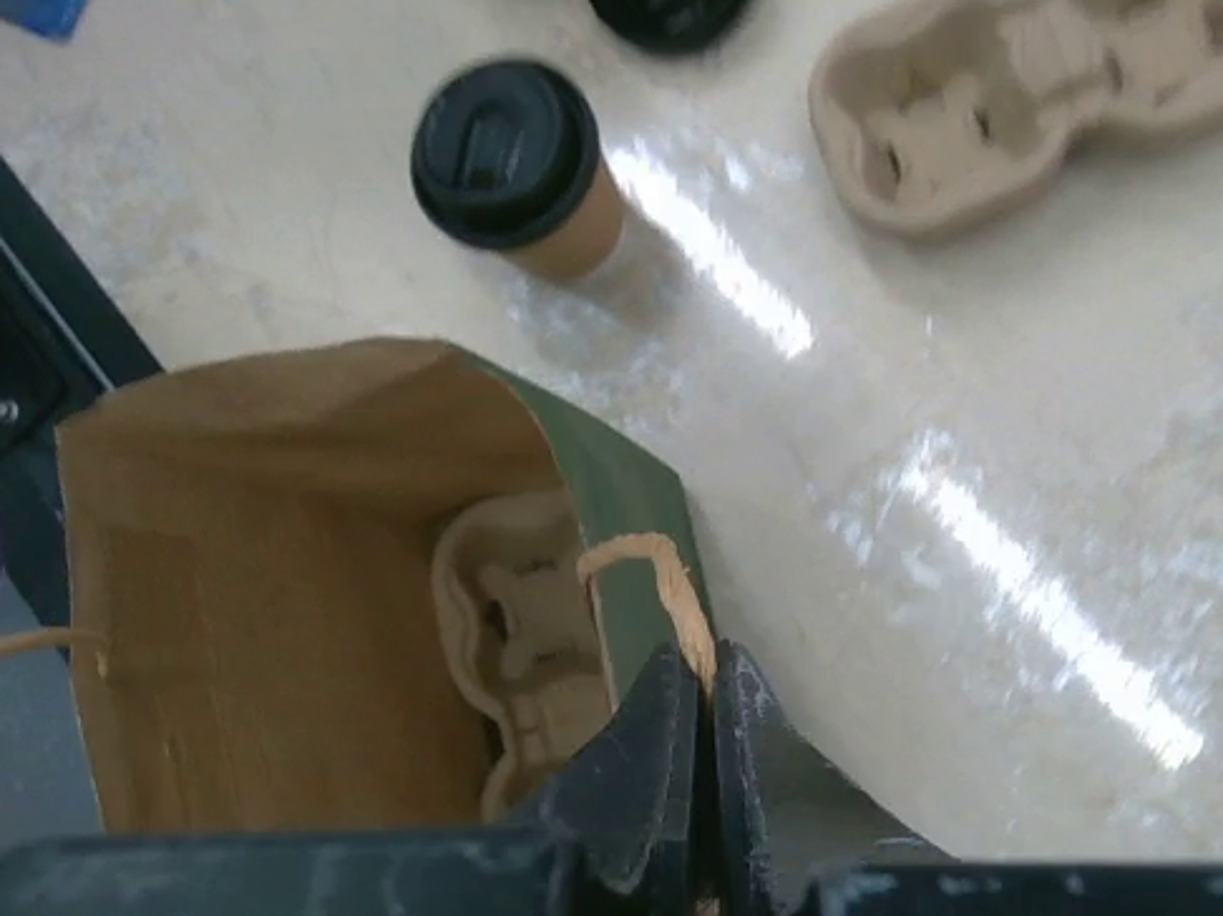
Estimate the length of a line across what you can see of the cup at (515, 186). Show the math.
True size ≈ 7.9 cm
Edge pixels: (486, 246), (568, 82)
Size in pixels = √((568 − 486)² + (246 − 82)²) = 183 px
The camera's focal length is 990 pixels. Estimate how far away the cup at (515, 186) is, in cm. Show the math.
Distance from the camera = focal length × true size / size in pixels = 990 × 7.9 / 183 = 42.7 cm
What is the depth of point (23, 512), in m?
0.577
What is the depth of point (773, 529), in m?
0.493
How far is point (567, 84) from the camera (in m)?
0.431
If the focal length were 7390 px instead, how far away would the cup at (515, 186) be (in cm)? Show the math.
Distance from the camera = focal length × true size / size in pixels = 7390 × 7.9 / 183 = 319.0 cm
